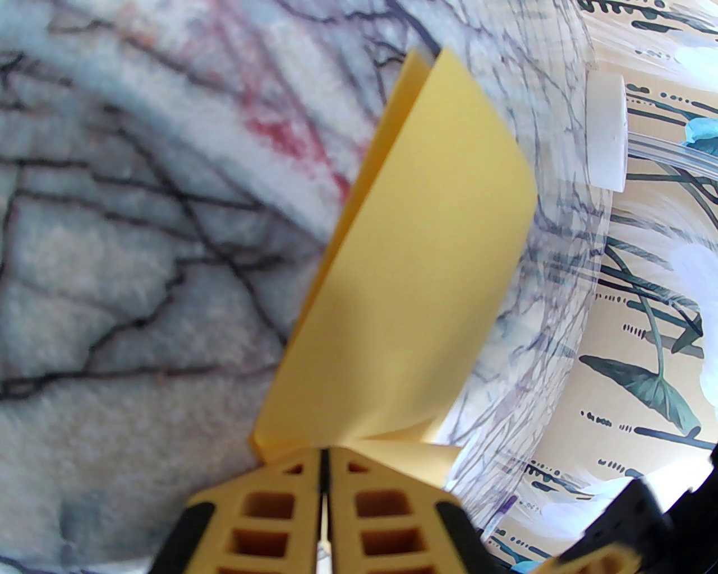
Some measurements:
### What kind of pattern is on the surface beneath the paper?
Marble-like dark veins with reddish patches

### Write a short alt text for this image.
Robot gripper at a folded yellow paper above a marbled surface.

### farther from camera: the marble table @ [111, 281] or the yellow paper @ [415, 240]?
the yellow paper

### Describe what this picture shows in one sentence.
A yellow gripper is at a folded piece of yellow paper over a marble-patterned surface, with a white cylindrical object and a leaf-patterned background to the right.

